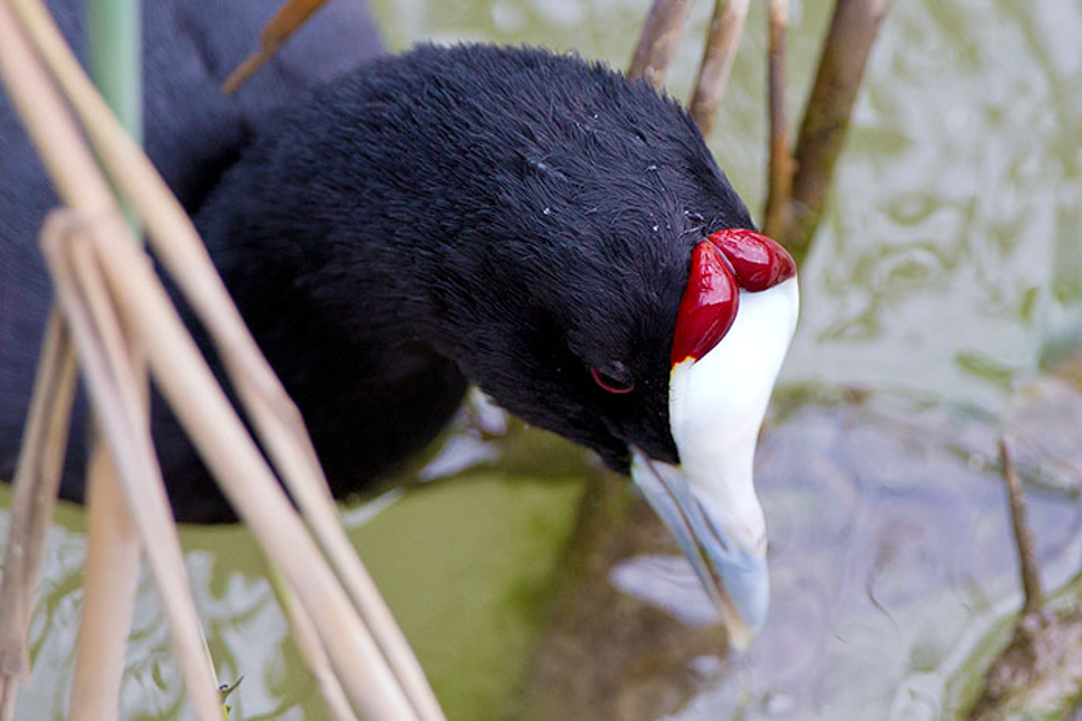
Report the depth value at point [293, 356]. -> 42.2 centimetres.
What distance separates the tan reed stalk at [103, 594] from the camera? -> 28.3 centimetres.
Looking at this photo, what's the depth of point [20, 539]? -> 28.9 centimetres.
